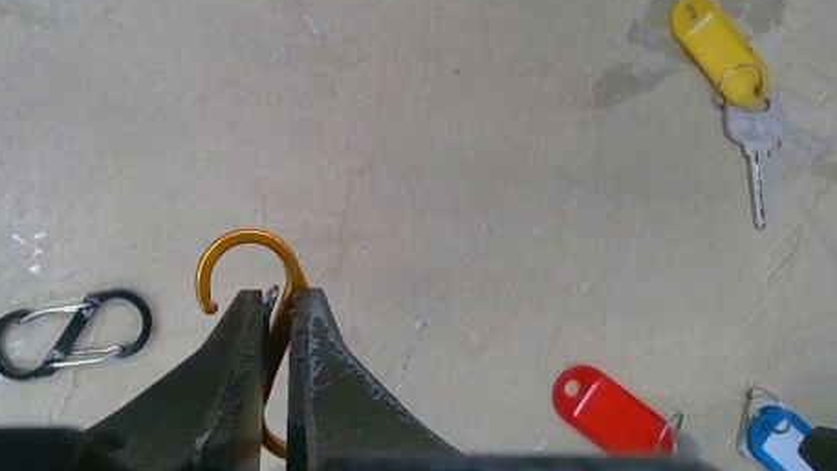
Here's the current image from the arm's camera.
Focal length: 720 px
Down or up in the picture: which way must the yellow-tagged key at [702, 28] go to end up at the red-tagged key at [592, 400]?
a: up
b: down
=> b
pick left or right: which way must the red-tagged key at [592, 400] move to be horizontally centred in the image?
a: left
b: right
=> a
